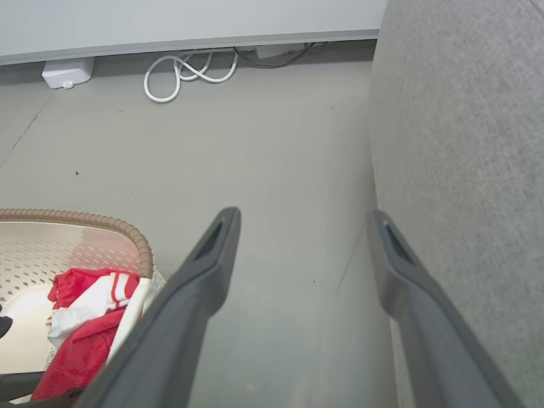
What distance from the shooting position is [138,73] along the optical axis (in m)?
0.733

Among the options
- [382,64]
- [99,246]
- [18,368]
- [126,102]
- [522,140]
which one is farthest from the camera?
[126,102]

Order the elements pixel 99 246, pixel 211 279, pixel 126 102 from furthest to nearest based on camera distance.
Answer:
pixel 126 102
pixel 99 246
pixel 211 279

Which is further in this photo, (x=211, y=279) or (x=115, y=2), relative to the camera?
(x=115, y=2)

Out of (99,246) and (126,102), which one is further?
(126,102)

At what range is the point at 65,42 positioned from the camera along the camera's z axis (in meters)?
0.664

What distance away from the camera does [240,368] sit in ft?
1.227

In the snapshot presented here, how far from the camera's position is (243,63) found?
0.711 meters

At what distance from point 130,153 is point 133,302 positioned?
0.408 metres

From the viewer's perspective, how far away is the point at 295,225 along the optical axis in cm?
47.0

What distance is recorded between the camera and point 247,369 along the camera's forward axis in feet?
1.220

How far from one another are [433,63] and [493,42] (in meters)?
0.049

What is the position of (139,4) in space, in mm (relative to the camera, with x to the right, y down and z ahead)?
(-240, -362, 596)

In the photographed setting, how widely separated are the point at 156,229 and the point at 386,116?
1.200 ft

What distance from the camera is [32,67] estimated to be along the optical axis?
80.4 centimetres

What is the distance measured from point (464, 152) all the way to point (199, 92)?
0.615m

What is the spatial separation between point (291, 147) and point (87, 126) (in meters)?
0.403

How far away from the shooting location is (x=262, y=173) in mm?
533

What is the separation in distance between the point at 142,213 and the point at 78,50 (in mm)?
412

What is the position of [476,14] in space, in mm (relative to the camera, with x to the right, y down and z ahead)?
(112, -105, 161)

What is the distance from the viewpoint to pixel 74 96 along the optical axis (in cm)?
71.3

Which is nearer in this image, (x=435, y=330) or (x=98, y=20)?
(x=435, y=330)

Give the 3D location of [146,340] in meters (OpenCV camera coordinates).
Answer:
(-0.024, 0.027, 0.065)
